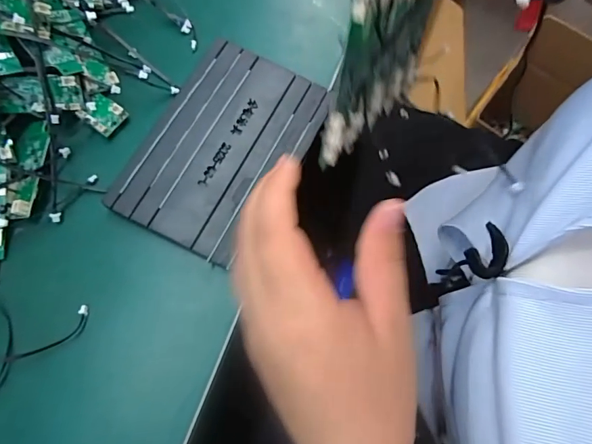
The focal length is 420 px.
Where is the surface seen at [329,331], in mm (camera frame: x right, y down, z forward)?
(14, 47, 179)

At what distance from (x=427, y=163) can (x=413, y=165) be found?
0.02 m

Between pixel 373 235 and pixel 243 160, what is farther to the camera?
pixel 243 160

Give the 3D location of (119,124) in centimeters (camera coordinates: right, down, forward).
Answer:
(-12.3, -6.8, 30.0)

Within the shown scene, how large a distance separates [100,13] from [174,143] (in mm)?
130

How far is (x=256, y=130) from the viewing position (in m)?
0.30

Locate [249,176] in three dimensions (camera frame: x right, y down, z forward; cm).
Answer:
(-3.1, -3.0, 28.6)

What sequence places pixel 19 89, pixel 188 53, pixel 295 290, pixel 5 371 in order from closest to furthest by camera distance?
pixel 295 290 < pixel 5 371 < pixel 19 89 < pixel 188 53

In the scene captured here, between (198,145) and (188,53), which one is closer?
(198,145)

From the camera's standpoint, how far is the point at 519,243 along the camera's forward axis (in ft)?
0.74

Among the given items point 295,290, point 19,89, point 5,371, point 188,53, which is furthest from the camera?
point 188,53

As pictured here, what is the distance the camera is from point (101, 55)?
1.002ft

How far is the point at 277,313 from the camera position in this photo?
0.18 m

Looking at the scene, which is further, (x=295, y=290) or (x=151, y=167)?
(x=151, y=167)

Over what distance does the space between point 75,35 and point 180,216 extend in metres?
0.15

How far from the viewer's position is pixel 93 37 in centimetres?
30.9

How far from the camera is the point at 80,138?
297mm

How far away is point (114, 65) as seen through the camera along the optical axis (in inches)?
12.15

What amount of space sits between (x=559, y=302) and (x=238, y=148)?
208 mm

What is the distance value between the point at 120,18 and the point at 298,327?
0.940ft

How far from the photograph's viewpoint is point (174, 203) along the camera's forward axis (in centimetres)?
27.8

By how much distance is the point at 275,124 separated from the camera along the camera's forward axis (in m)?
0.30

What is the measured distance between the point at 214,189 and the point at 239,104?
66 millimetres
